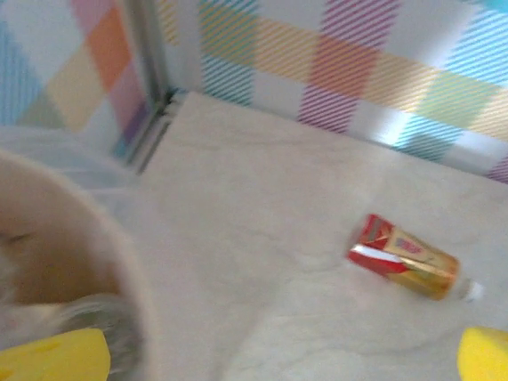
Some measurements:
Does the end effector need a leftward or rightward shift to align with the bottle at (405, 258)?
right
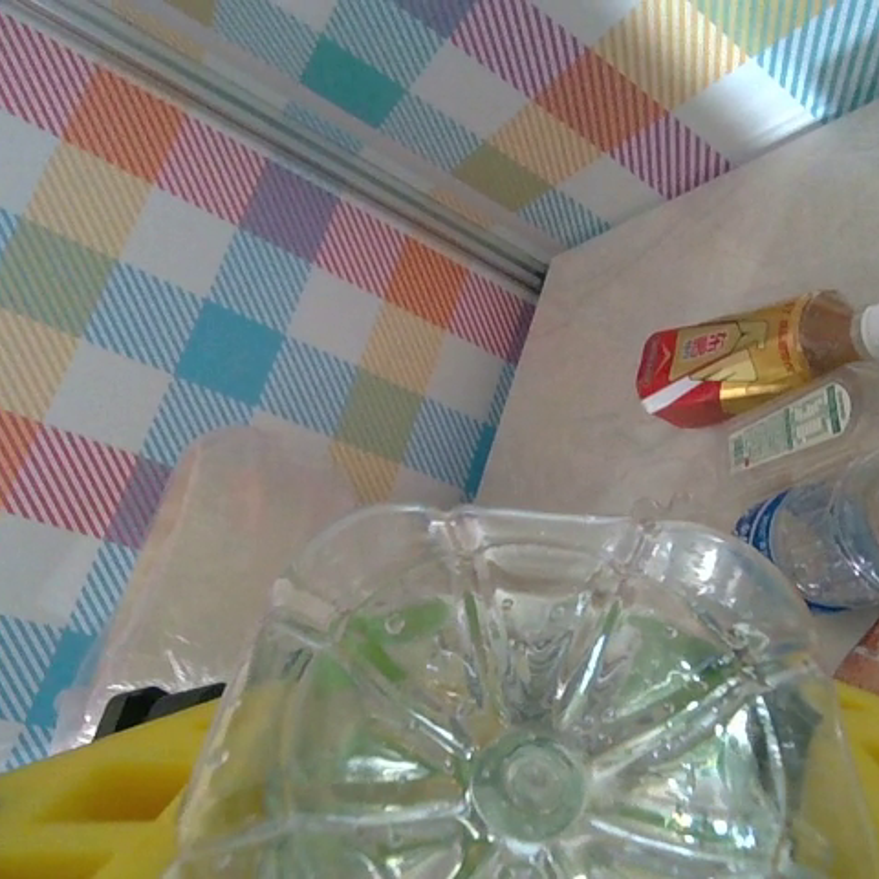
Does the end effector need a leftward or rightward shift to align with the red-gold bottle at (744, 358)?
right
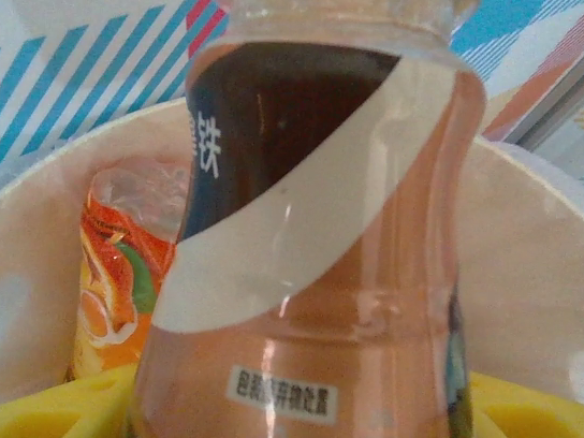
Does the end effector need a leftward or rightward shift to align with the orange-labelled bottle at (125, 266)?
left
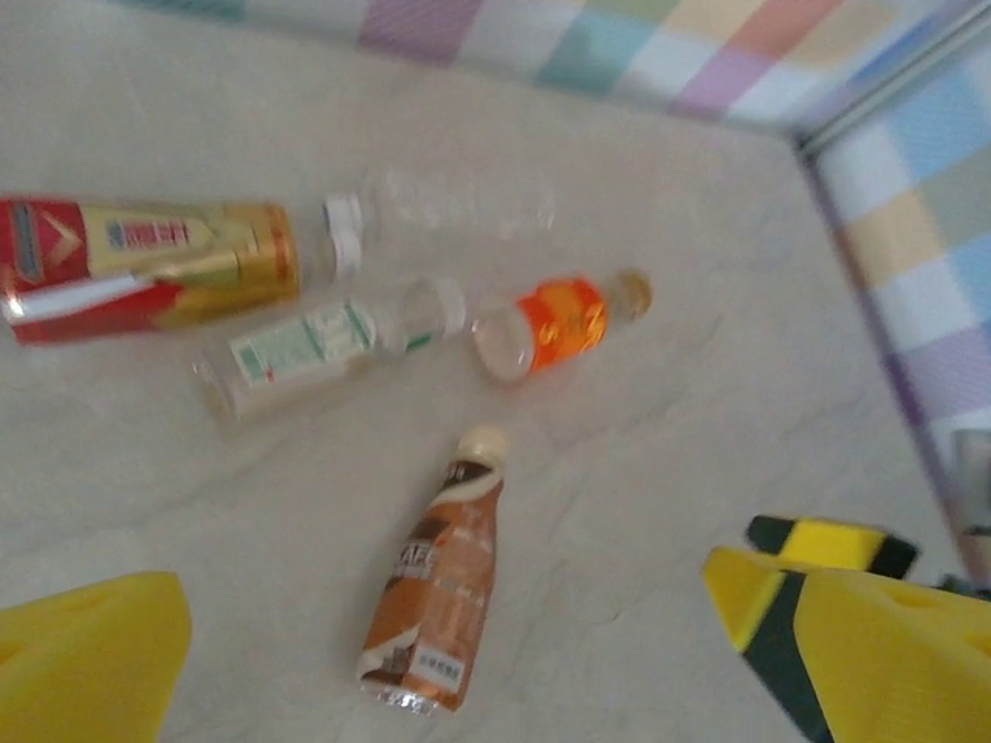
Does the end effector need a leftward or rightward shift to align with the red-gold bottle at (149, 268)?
left
